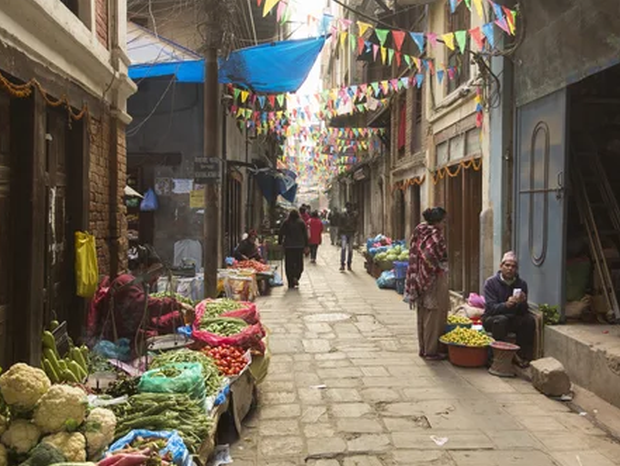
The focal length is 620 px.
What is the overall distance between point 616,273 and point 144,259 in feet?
19.4

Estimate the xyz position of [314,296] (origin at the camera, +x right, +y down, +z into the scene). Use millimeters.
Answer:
(101, 1409, 13916)

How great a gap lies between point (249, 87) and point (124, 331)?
999 cm

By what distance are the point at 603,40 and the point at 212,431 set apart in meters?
5.67

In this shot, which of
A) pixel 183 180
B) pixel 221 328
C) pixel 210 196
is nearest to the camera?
pixel 221 328

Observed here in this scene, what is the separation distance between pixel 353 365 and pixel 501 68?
5122 mm

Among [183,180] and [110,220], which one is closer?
[110,220]

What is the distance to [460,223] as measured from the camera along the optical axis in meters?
12.5

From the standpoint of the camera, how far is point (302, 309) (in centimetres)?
1216

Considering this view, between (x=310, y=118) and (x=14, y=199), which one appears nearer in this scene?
(x=14, y=199)

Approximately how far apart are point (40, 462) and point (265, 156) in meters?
28.8

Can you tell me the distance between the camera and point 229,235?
1934 centimetres

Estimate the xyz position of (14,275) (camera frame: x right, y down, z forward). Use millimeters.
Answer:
(-2273, 324, 4960)

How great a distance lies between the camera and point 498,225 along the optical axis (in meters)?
9.70

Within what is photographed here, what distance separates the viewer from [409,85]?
17.0m

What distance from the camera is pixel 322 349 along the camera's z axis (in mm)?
8607

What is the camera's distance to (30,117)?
4.96m

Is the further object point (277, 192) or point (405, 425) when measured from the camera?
point (277, 192)

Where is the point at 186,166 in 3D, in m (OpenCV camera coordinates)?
(-2.80, -1.50, 14.32)

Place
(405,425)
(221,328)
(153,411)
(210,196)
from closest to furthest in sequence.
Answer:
(153,411)
(405,425)
(221,328)
(210,196)

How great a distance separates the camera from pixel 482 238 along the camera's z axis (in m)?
10.1

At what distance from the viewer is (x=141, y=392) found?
15.8 ft

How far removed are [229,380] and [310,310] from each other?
6557 mm
